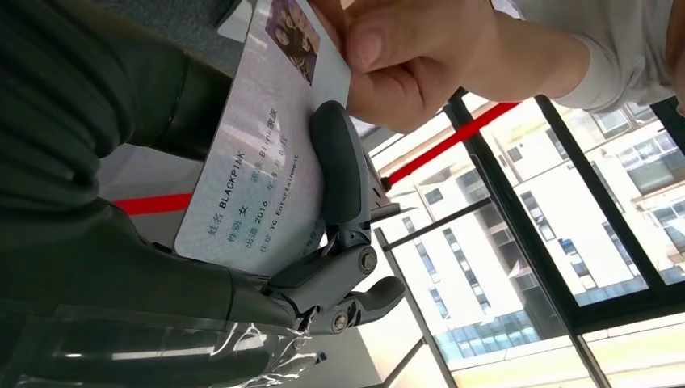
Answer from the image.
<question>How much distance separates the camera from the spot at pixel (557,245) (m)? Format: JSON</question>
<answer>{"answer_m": 3.183}</answer>
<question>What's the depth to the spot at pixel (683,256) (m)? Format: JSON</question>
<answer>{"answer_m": 2.690}</answer>
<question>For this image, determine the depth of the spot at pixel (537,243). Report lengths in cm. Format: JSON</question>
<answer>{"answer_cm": 321.2}</answer>
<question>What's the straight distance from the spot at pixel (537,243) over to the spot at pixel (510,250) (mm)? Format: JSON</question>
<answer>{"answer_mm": 303}</answer>
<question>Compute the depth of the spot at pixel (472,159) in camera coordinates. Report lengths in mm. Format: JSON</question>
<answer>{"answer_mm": 3583}</answer>
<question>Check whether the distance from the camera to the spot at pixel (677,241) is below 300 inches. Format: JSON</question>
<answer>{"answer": true}</answer>
